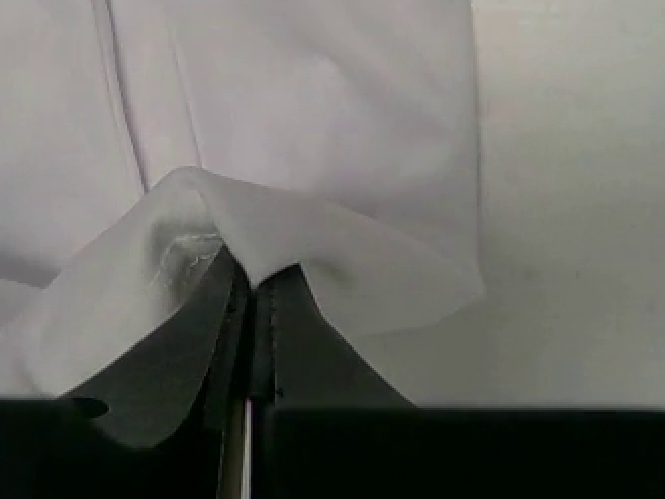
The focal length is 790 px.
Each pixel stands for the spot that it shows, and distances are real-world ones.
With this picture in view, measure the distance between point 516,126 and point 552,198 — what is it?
0.025 meters

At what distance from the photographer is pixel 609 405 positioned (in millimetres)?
254

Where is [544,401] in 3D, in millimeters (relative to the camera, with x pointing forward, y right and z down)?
(257, 66, 47)

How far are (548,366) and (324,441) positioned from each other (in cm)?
23.2

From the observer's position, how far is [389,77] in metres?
0.238

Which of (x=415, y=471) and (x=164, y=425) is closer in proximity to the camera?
(x=415, y=471)

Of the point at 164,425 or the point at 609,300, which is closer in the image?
the point at 164,425

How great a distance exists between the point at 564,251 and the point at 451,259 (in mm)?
34

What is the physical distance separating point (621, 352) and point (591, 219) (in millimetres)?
43

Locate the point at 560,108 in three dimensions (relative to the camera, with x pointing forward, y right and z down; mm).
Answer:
(233, 67, -42)

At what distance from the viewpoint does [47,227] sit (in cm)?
27.0

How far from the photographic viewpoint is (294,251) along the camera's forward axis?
141 mm

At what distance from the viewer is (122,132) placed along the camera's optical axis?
25.6cm

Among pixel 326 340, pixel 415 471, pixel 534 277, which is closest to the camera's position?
pixel 415 471

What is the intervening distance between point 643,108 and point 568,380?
0.284ft

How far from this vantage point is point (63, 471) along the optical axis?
0.037 meters

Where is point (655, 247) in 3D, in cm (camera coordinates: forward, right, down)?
(23.9, 9.5, -0.1)

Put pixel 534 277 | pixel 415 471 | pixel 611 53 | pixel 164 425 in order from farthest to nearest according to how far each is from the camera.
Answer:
pixel 534 277 → pixel 611 53 → pixel 164 425 → pixel 415 471

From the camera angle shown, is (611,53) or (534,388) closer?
(611,53)

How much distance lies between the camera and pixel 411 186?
0.806ft

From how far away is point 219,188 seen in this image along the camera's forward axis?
141mm

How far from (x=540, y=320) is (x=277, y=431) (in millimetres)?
226

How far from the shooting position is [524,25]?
0.228 meters
